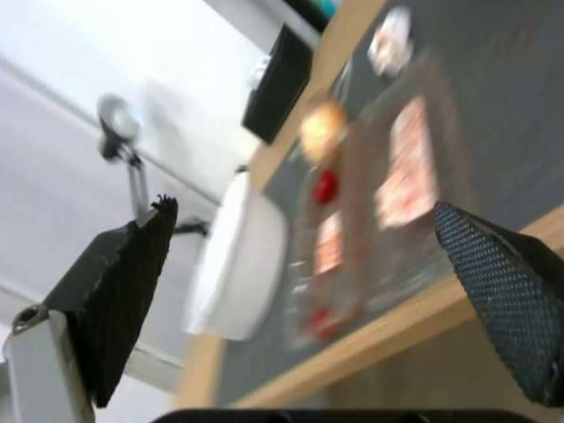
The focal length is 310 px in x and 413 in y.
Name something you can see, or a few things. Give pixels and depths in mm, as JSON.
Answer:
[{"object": "tray", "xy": [370, 164], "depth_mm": 358}]

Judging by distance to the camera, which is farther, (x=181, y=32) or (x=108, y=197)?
(x=108, y=197)

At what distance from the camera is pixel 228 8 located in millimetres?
862

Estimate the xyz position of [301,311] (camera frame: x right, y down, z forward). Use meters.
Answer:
(0.025, 0.096, 0.405)

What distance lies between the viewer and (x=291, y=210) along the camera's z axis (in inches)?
21.55

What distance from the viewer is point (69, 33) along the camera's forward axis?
0.913 meters

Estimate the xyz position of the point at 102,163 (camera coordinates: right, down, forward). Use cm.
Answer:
(-66.3, -13.5, 113.7)

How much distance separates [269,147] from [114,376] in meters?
0.827

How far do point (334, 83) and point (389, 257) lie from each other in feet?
1.141

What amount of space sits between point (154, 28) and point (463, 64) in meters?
0.835

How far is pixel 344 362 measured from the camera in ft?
1.018

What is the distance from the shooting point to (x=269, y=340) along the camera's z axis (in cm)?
45.8

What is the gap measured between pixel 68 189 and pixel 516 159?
1283 mm

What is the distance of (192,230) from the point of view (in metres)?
1.070

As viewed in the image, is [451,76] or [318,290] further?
[318,290]

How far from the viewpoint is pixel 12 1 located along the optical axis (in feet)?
2.908

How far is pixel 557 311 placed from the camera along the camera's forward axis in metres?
0.070

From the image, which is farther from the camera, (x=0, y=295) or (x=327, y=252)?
(x=0, y=295)
